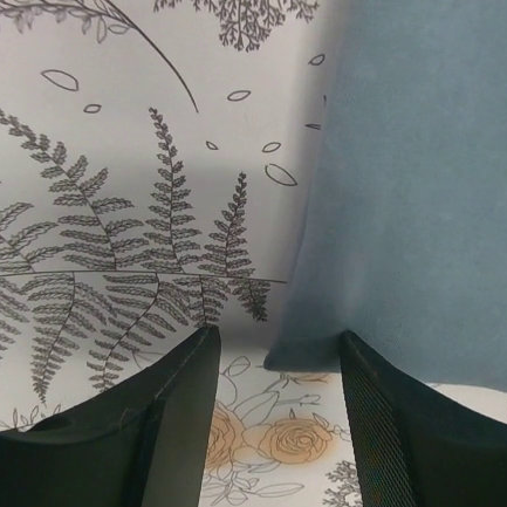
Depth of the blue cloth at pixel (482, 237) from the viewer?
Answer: 132 millimeters
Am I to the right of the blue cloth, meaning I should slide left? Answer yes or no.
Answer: No
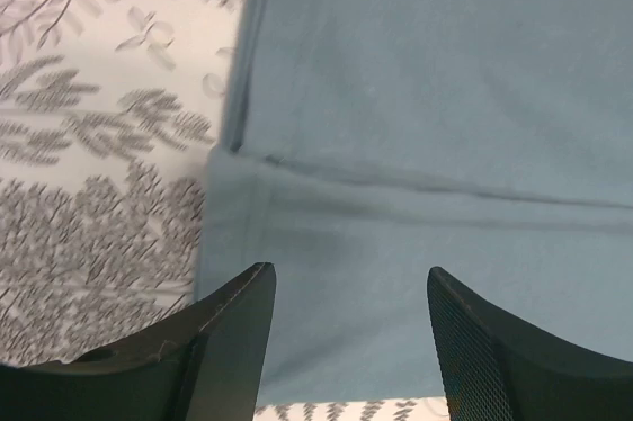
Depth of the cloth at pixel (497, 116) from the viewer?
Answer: 205 millimeters
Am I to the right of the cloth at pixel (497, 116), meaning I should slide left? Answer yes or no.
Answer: No
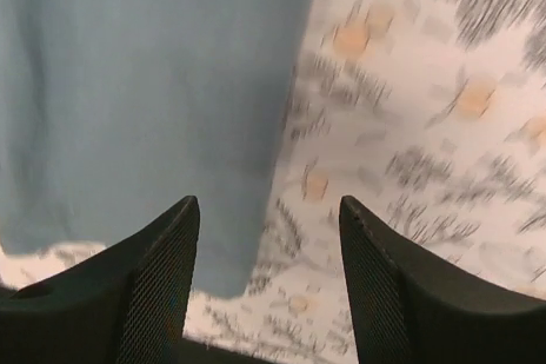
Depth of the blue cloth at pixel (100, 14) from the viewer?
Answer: 181 millimeters
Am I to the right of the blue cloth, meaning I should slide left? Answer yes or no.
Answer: Yes
